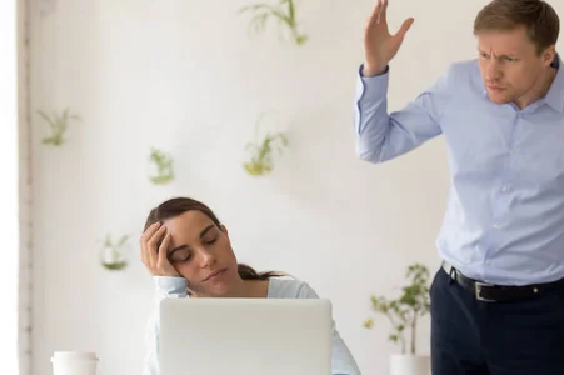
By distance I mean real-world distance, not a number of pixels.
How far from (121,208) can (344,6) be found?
1.15 metres

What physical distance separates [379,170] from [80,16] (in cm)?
132

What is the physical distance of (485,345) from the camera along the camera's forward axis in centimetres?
392

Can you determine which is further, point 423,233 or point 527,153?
point 423,233

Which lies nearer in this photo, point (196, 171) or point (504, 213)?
point (504, 213)

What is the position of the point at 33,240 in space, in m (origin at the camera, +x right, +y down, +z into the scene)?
(-0.96, 0.20, 7.38)

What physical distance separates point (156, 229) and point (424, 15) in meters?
3.94

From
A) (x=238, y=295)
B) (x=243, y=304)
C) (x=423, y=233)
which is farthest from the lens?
(x=423, y=233)

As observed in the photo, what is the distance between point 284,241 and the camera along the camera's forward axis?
728cm

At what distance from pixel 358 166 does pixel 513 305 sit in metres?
3.35

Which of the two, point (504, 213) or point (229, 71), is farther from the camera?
point (229, 71)

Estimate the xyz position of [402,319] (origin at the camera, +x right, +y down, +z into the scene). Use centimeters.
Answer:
(44, 49, 709)

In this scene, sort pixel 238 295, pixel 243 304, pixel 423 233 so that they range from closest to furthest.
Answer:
pixel 243 304
pixel 238 295
pixel 423 233

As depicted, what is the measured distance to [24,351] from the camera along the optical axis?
23.7ft

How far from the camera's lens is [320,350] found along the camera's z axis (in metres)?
2.47

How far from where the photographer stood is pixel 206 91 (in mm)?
7400

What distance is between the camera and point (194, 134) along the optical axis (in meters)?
7.39

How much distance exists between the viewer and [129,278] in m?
7.38

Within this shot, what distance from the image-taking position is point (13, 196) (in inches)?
283

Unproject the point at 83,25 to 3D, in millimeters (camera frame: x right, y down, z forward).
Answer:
(-777, -633, 7489)

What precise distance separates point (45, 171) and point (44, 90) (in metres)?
0.32

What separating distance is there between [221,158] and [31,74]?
82cm

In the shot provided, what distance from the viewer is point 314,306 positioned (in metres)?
2.47
